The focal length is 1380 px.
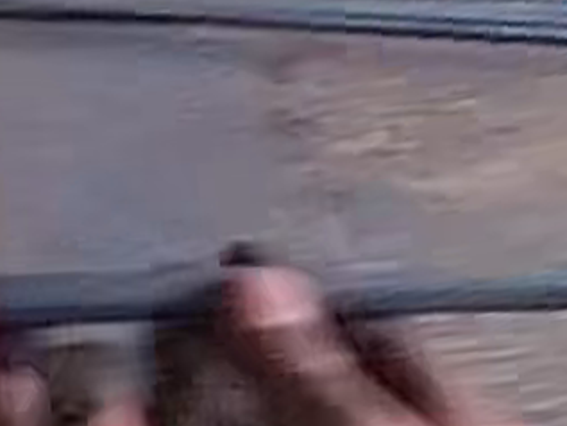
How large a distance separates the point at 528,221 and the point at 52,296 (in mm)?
1083

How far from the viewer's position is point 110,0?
200.3cm

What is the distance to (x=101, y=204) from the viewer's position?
6.925ft

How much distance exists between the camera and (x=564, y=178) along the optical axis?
136.2 centimetres

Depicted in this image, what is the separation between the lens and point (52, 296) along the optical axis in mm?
304

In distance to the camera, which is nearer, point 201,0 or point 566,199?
point 566,199

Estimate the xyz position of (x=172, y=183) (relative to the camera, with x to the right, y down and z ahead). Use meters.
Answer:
(-0.169, -0.045, 2.097)

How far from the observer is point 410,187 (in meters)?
1.40

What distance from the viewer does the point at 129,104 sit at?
2.07m

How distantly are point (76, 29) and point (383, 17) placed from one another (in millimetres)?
446

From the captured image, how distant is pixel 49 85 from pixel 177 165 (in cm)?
22.7

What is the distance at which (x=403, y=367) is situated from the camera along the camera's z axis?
315 mm

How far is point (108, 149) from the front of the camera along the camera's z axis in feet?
6.82

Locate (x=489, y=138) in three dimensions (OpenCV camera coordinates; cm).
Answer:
(20.6, -7.4, 141.1)

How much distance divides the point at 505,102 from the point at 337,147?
17.9cm

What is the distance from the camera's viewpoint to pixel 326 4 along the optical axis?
202.3cm

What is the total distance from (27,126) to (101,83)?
127mm

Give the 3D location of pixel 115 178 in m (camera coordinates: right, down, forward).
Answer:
(-0.256, -0.053, 2.101)

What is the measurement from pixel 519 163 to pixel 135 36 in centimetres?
80.9
